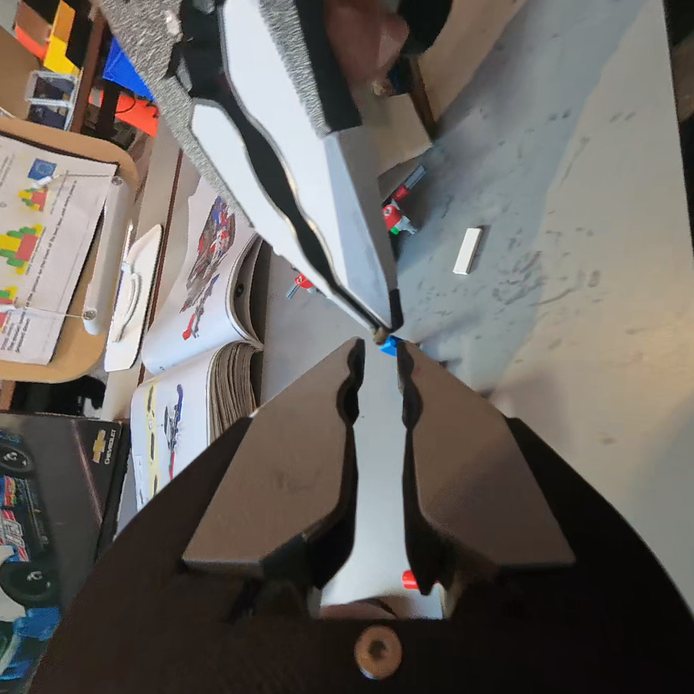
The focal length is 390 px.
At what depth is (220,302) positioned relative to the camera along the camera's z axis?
0.337 meters

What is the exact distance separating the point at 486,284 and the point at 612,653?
168 millimetres

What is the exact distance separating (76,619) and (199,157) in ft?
0.514

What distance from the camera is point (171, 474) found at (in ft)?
1.116

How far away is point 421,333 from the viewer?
8.53 inches

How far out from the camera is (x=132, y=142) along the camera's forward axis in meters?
3.567

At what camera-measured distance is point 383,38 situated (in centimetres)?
15.8

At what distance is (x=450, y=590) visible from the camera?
68 millimetres

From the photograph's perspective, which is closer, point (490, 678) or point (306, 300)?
point (490, 678)

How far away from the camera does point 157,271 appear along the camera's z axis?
611mm

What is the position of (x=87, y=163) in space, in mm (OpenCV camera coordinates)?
(-336, -236, 572)

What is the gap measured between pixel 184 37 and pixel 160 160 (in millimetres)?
707

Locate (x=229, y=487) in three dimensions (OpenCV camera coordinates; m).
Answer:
(-0.023, 0.028, 0.077)

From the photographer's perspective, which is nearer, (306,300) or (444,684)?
(444,684)

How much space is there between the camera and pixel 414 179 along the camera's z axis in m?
0.225

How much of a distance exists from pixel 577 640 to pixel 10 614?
655 millimetres

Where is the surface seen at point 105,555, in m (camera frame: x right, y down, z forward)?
(-0.040, 0.035, 0.066)

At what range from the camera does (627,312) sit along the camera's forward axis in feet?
0.469

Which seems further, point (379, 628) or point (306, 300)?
point (306, 300)

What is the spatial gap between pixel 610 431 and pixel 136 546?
0.152 m
